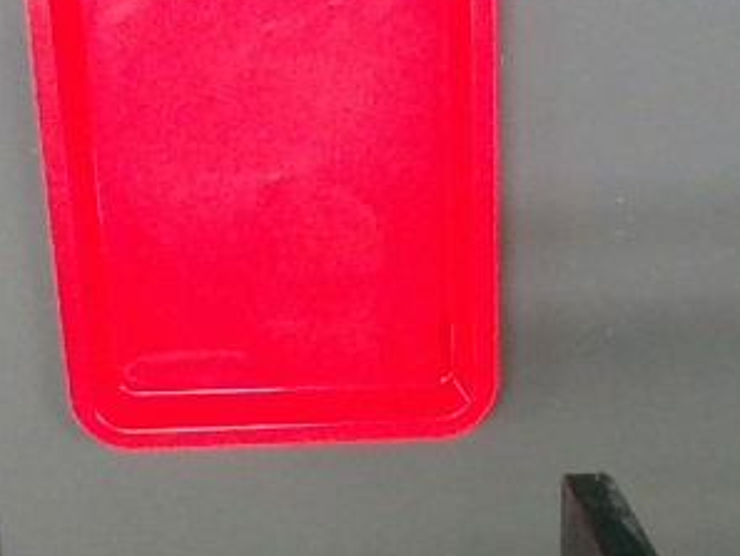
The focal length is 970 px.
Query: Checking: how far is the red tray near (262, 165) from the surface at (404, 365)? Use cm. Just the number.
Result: 15.8
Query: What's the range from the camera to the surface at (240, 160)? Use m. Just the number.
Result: 0.586
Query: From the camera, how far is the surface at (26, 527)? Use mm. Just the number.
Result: 659
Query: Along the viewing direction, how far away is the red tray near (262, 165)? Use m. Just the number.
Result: 0.587
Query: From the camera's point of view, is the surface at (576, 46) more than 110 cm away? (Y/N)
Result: N
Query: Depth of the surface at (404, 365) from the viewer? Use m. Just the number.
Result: 0.630
